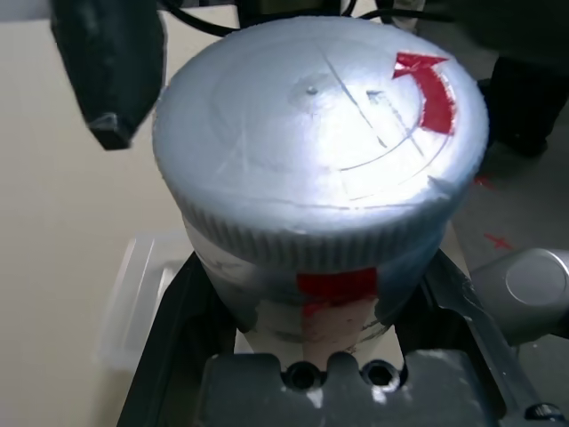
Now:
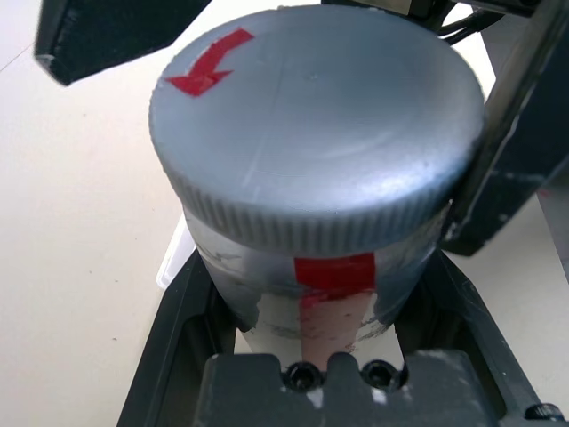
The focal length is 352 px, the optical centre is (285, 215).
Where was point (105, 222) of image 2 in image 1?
[45, 289]
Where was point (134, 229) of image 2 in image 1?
[76, 293]
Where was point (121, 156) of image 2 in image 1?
[59, 215]
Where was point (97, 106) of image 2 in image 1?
[31, 163]
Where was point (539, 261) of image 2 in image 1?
hidden
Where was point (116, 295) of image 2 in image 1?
[60, 366]
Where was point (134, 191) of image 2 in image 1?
[74, 252]
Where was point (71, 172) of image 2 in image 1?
[6, 238]
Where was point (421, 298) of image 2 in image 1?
on the gripper
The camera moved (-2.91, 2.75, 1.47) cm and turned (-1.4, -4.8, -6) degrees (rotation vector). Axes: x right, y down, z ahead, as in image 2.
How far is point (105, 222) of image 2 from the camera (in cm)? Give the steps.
Match in image 1: (45, 289)
Lens distortion: small
With the camera's turn undone = (45, 289) rotated by (1.4, 4.8, 6) degrees = (81, 254)
Disparity in y = 254 − 222 = 32 px
Pixels from centre = 254 − 215 = 39 px
Depth = (focal length × move down − pixels from centre × move ahead) ÷ disparity = (352 × 2.75 − 39 × 1.47) ÷ 32 = (968 − 57.33) ÷ 32 = 910.67 ÷ 32 = 28.5 cm
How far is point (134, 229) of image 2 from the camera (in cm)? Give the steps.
Match in image 1: (76, 293)
Lens distortion: small
With the camera's turn undone = (76, 293) rotated by (1.4, 4.8, 6) degrees = (109, 261)
Disparity in y = 261 − 229 = 32 px
Pixels from centre = 261 − 215 = 46 px
Depth = (focal length × move down − pixels from centre × move ahead) ÷ disparity = (352 × 2.75 − 46 × 1.47) ÷ 32 = (968 − 67.62) ÷ 32 = 900.38 ÷ 32 = 28.1 cm
